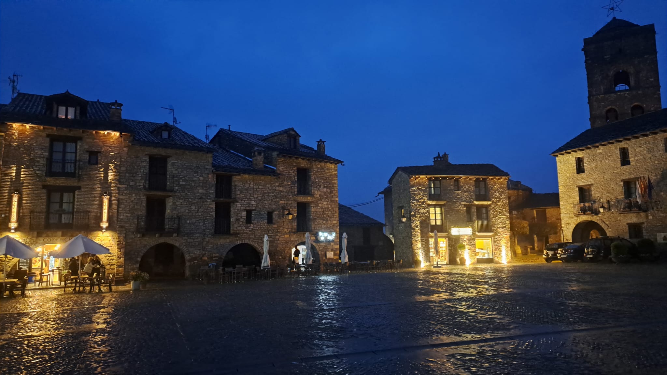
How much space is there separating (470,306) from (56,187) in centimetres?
1953

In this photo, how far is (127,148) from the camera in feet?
69.1

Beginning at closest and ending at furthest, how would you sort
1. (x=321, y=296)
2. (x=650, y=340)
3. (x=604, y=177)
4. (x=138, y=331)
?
(x=650, y=340)
(x=138, y=331)
(x=321, y=296)
(x=604, y=177)

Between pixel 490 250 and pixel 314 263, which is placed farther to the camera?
pixel 490 250

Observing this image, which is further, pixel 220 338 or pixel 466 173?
pixel 466 173

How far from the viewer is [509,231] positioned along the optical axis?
110 feet

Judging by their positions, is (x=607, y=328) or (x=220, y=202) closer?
(x=607, y=328)

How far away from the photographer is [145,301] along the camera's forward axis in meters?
13.3

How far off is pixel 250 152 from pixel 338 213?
11.5m

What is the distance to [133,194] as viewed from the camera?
21.1m

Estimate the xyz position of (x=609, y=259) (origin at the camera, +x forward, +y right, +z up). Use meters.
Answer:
(26.39, 18.74, -4.91)

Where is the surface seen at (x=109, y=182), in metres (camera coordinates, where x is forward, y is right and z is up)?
(20.22, -11.65, 0.24)

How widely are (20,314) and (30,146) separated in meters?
11.0

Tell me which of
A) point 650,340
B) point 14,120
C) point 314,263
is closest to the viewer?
point 650,340

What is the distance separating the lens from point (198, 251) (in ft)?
74.5

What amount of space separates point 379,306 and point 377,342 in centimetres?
399

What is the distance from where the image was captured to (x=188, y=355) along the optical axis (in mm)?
6738

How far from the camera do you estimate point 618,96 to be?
111 feet

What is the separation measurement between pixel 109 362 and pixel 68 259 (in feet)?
53.9

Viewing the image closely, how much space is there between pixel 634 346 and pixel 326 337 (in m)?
5.40

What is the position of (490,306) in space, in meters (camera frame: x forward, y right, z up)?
(10.80, 4.37, -3.30)

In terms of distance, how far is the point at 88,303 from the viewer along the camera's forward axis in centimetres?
1300

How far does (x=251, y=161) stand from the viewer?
88.3 ft
